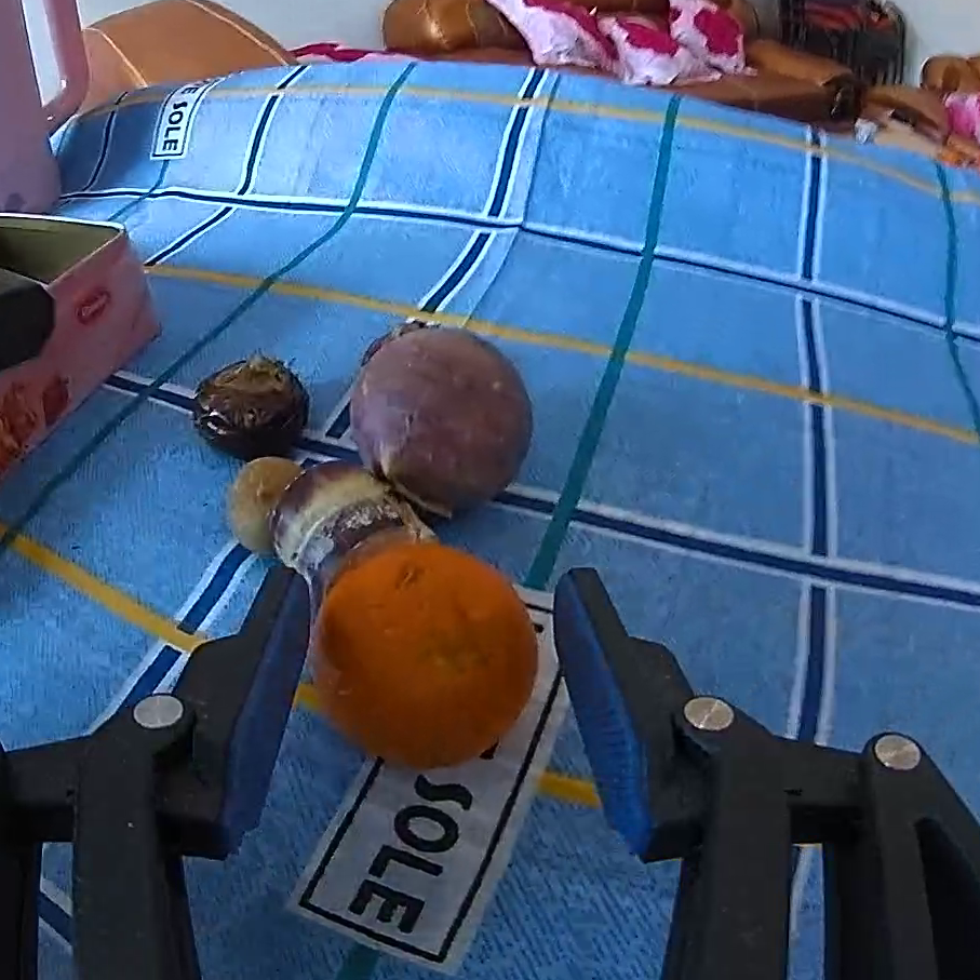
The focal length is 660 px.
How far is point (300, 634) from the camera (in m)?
0.107
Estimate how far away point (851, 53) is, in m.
2.527
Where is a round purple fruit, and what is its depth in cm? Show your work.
Pixel: (442, 413)
Opposite edges: (363, 359), (518, 471)
Span in the image = √((518 - 363)² + (471 - 359)²) = 191 px
Actual span ≈ 5.0 cm
Distance from the camera = focal length · actual span / span in the image = 660 · 5.0 / 191 = 17.3 cm
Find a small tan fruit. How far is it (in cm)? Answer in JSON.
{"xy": [264, 500], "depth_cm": 16.5}
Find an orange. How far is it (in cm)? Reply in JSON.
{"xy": [425, 653], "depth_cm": 11.4}
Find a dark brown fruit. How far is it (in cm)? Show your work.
Pixel: (249, 406)
Opposite edges: (192, 407), (309, 407)
Span in the image = 309 - 192 = 117 px
Actual span ≈ 3.7 cm
Distance from the camera = focal length · actual span / span in the image = 660 · 3.7 / 117 = 20.9 cm
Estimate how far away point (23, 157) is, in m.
0.371
